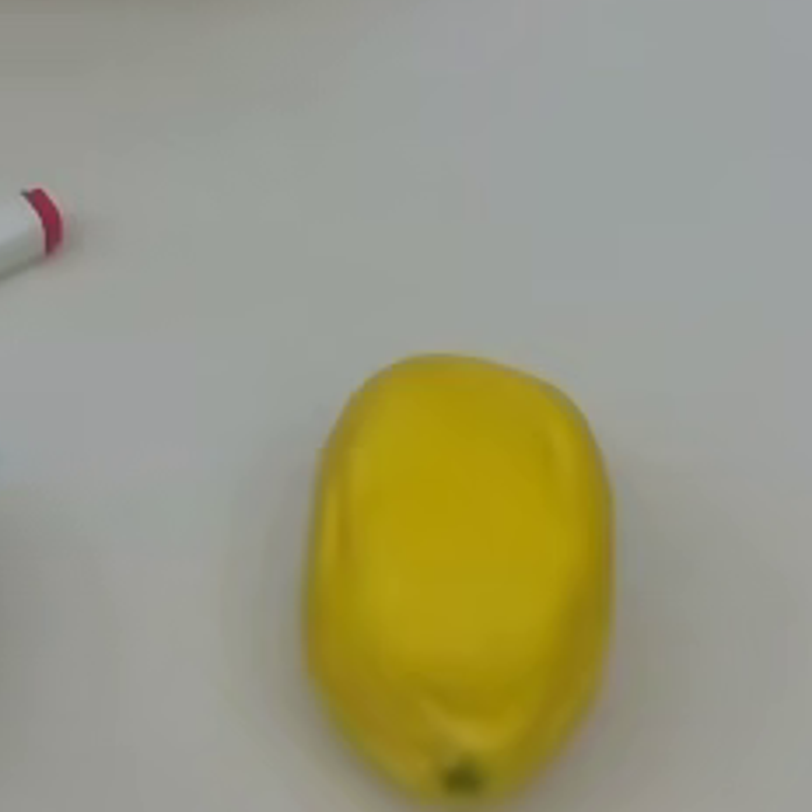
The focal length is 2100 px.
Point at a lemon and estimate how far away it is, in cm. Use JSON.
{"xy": [463, 537], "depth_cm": 39.0}
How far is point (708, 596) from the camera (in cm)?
43.7
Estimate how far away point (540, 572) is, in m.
0.385
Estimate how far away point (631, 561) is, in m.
0.441
